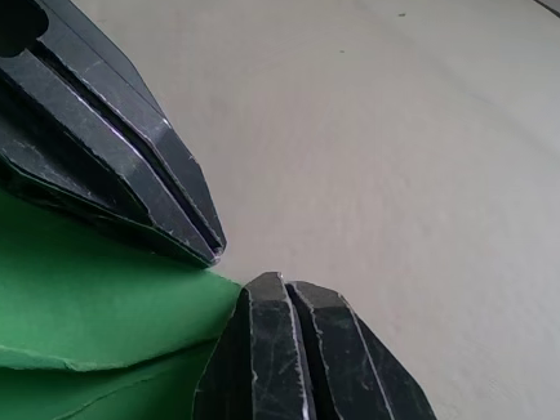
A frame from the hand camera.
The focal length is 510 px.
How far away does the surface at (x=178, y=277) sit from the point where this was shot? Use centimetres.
10.1 centimetres

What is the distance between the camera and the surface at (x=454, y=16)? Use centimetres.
16.0 centimetres

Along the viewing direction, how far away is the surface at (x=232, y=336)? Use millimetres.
78 millimetres

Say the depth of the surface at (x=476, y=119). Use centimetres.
13.7 centimetres

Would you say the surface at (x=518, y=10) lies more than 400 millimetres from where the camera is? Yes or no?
no

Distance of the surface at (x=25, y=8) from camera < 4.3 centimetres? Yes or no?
no

